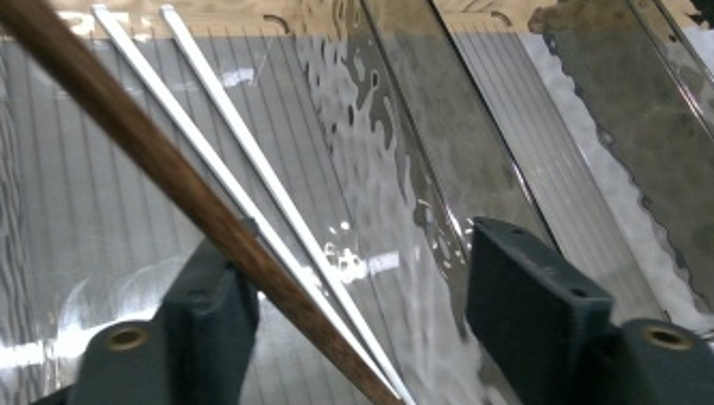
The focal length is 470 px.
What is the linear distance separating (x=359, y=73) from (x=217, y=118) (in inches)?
3.03

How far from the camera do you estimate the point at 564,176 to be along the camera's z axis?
1.065 ft

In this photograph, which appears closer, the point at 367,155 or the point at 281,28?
the point at 367,155

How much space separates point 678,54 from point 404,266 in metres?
0.231

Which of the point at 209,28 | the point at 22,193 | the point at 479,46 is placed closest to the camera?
the point at 22,193

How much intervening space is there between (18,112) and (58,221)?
0.188 ft

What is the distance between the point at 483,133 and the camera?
8.33 inches

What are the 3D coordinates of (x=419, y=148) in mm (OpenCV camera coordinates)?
(24, -21, 188)

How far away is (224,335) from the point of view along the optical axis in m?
0.072

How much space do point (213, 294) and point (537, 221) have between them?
156mm

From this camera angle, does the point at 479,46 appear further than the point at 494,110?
Yes

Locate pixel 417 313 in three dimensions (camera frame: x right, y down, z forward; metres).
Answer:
(0.026, 0.049, 0.204)

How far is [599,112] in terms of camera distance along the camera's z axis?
32.6 centimetres

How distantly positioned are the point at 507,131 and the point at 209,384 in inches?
11.37

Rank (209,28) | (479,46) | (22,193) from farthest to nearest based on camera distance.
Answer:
1. (479,46)
2. (209,28)
3. (22,193)

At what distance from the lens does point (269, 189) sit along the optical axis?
231mm

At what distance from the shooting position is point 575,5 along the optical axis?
1.095 feet

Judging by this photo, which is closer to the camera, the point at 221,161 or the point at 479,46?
the point at 221,161

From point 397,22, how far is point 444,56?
0.136ft

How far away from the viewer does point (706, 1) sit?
16.57 inches

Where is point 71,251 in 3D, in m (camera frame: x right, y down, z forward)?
(-0.120, 0.021, 0.186)

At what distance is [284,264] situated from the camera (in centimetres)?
22.0

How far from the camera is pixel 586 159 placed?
338 mm
